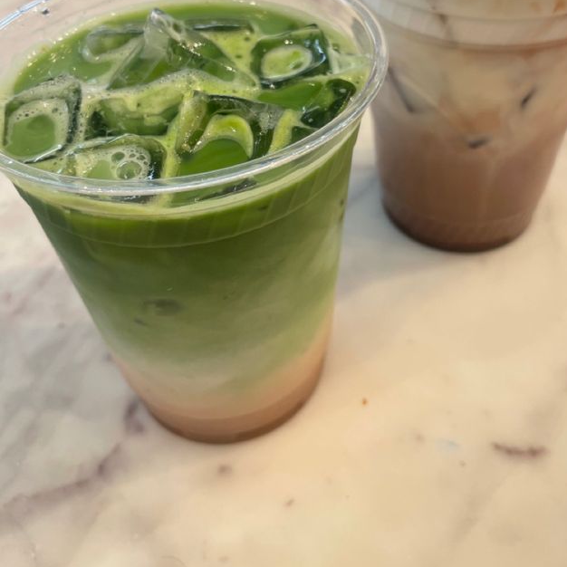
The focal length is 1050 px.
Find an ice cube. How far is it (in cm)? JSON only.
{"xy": [174, 53], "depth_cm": 29.0}
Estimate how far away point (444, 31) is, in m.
0.311
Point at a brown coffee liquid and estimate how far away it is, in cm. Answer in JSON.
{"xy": [473, 134], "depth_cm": 33.8}
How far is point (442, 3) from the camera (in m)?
0.301
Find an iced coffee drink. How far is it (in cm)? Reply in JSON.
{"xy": [485, 27], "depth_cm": 30.6}
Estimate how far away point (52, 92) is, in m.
0.289
